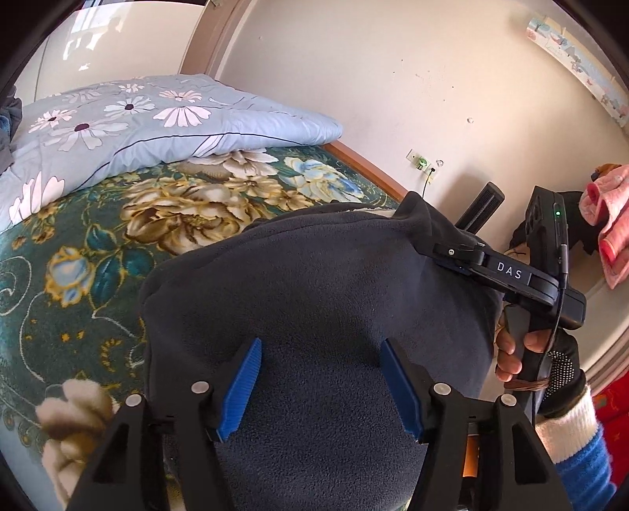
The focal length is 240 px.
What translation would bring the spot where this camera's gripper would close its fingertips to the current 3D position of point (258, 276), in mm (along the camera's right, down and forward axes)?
(-35, -35, 6)

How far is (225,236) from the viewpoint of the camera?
278mm

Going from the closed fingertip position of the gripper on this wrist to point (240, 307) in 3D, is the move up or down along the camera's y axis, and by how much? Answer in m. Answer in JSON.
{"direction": "up", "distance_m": 0.019}

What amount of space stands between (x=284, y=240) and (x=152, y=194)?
0.261 meters

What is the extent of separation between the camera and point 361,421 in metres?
0.101

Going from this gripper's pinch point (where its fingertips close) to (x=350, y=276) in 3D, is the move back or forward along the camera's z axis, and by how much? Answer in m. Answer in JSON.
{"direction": "forward", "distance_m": 0.021}

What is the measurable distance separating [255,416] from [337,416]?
0.038 meters

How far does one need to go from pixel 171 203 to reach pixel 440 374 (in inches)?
14.01

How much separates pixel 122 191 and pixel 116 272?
6.13 inches

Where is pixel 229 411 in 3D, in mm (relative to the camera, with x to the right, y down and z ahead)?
(-29, 44, 66)

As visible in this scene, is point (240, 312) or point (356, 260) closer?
point (240, 312)

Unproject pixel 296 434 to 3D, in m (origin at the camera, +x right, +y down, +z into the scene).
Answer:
(-0.010, 0.069, 0.090)

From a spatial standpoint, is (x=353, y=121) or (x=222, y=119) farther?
(x=353, y=121)

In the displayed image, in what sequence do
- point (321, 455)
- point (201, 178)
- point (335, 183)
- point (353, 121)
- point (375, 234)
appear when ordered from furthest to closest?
point (353, 121), point (335, 183), point (201, 178), point (375, 234), point (321, 455)

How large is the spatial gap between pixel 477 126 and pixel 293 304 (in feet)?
5.963

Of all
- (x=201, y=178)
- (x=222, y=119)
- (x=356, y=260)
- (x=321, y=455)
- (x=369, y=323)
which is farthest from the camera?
(x=222, y=119)

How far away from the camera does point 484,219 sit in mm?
1163

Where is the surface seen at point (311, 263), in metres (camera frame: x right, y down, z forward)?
(-0.004, -0.008, 0.150)

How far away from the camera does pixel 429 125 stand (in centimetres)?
133.3

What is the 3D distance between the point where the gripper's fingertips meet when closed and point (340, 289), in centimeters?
3.3

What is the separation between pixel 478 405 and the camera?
0.064 metres

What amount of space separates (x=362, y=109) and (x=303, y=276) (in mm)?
1951

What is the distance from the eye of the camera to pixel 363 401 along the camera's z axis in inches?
4.23

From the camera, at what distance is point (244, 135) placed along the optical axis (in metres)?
0.414

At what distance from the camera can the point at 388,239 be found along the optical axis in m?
0.189

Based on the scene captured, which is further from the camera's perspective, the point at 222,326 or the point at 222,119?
the point at 222,119

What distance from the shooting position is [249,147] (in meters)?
0.448
